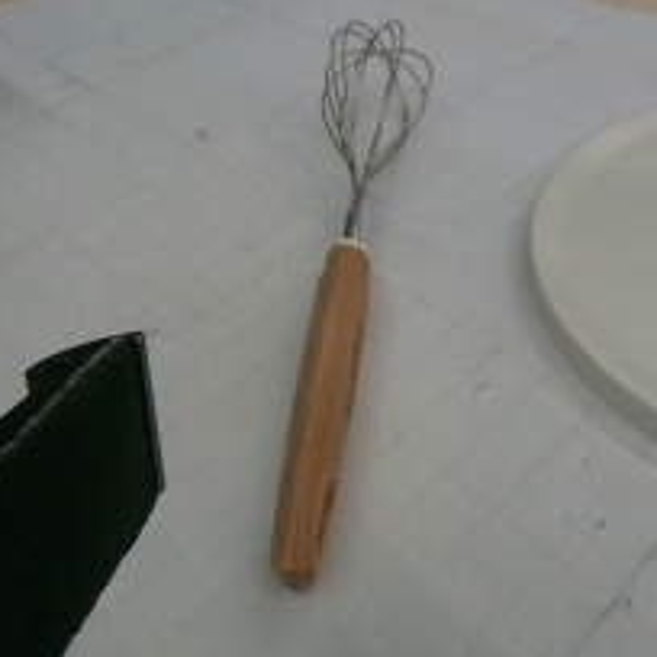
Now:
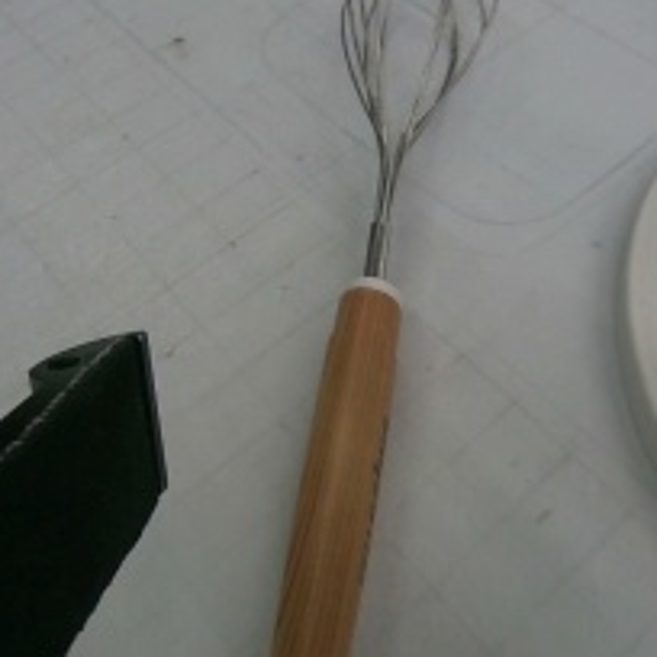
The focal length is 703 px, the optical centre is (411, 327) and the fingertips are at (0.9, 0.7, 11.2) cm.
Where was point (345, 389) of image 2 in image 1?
[331, 301]
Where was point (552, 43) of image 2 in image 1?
[476, 111]
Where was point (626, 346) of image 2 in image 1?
[534, 280]
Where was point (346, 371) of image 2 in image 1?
[331, 292]
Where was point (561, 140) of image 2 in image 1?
[485, 167]
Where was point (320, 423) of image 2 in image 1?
[314, 323]
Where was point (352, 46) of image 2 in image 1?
[330, 117]
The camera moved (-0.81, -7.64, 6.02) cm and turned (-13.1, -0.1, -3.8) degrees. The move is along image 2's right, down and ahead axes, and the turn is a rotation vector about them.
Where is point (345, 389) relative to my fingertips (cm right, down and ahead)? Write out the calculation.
In image 1: (331, 301)
Lens distortion: small
With the camera's turn undone = (331, 301) rotated by (13.1, 0.1, 3.8) degrees = (337, 130)
Parallax in y = 130 - 389 = -259 px
Pixels from centre = 130 - 327 = -197 px
Depth = (focal length * move down - pixels from centre * move ahead) / parallax = (703 * (-7.64) - (-197) * 6.02) / (-259) = (-5370.92 - (-1185.94)) / (-259) = -4184.98 / (-259) = 16.2 cm
Right of the camera = (x - centre x) * depth / focal length = (345 - 411) * 16.2 / 703 = -1.5 cm
Down from the camera = (y - centre y) * depth / focal length = (389 - 327) * 16.2 / 703 = 1.4 cm
Offset = (right, down, depth) - fingertips = (-1.5, 1.4, 16.2) - (0.9, 0.7, 11.2) = (-2.4, 0.7, 5.0) cm
If I closed now, would that point be between the fingertips? no
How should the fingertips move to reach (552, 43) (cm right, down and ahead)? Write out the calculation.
In image 1: (476, 111)
Lens distortion: small
With the camera's turn undone = (476, 111) rotated by (13.1, 0.1, 3.8) degrees = (506, -76)
Parallax in y = -76 - 43 = -119 px
Pixels from centre = -76 - 327 = -403 px
Depth = (focal length * move down - pixels from centre * move ahead) / parallax = (703 * (-7.64) - (-403) * 6.02) / (-119) = (-5370.92 - (-2426.06)) / (-119) = -2944.86 / (-119) = 24.7 cm
Right of the camera = (x - centre x) * depth / focal length = (552 - 411) * 24.7 / 703 = 5.0 cm
Down from the camera = (y - centre y) * depth / focal length = (43 - 327) * 24.7 / 703 = -10.0 cm
Offset = (right, down, depth) - fingertips = (5.0, -10.0, 24.7) - (0.9, 0.7, 11.2) = (4.1, -10.7, 13.5) cm
If I closed now, would that point be between the fingertips? no
